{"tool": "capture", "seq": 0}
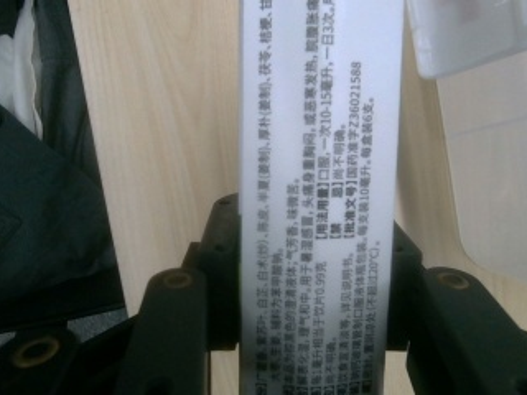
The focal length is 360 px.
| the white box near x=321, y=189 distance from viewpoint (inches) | 2.7 |
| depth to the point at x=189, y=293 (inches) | 2.7 |
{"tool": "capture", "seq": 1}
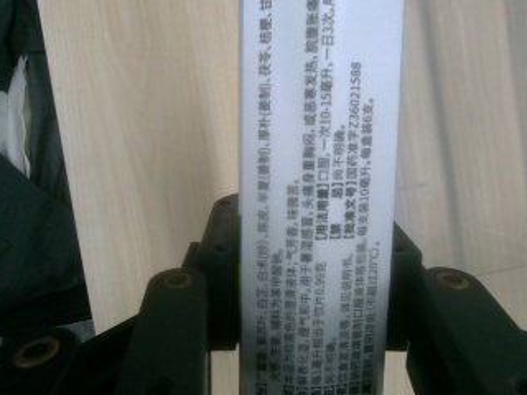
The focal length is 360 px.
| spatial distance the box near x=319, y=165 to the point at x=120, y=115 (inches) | 9.6 |
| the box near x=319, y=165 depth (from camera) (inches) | 2.7 |
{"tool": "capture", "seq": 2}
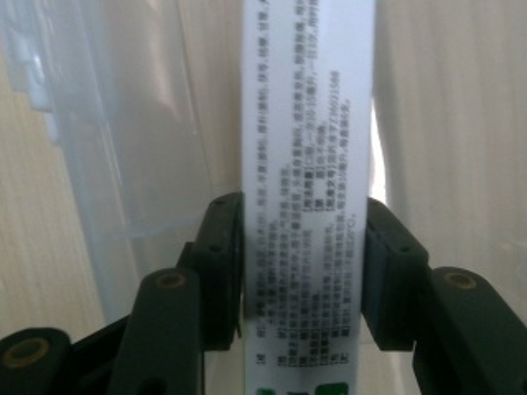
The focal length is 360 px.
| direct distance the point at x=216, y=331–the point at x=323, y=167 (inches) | 1.7 |
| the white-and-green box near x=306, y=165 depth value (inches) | 3.3 |
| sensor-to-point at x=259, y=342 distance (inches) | 3.5 |
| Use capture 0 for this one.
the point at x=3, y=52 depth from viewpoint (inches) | 10.8 |
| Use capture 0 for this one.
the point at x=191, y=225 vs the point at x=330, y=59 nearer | point at x=330, y=59 |
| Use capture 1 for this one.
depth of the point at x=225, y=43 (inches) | 10.9 |
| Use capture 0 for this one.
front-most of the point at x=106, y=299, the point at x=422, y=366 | point at x=422, y=366 |
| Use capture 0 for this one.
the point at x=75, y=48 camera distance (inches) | 11.3 |
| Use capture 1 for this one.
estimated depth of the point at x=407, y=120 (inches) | 11.6 |
